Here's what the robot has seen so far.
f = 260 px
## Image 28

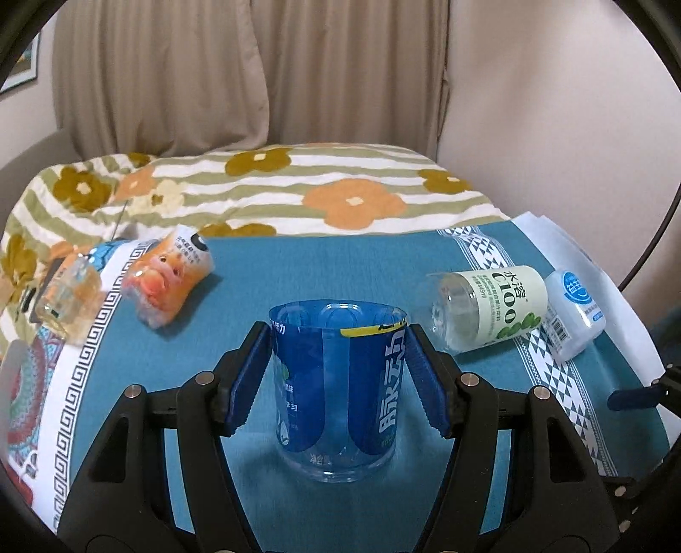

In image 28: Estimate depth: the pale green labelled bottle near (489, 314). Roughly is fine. 6 in
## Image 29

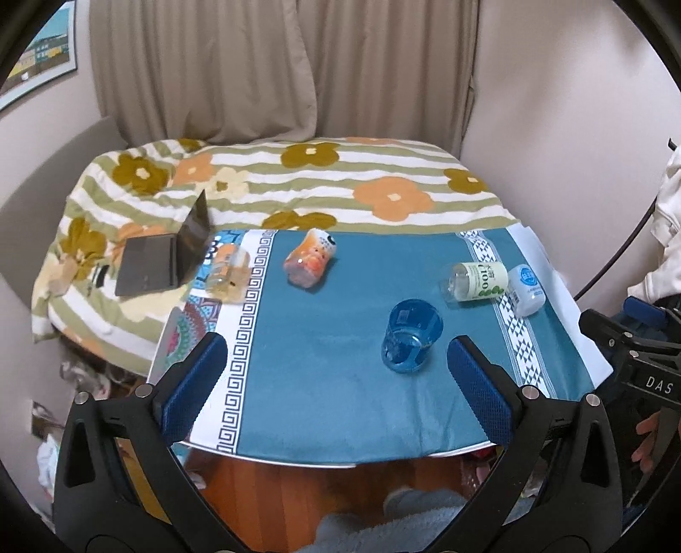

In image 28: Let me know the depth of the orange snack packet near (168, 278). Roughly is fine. 7 in
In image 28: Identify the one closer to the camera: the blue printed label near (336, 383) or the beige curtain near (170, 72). The blue printed label
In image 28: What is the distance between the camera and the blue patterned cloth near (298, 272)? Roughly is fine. 10 in
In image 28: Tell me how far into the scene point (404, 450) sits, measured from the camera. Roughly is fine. 5 in
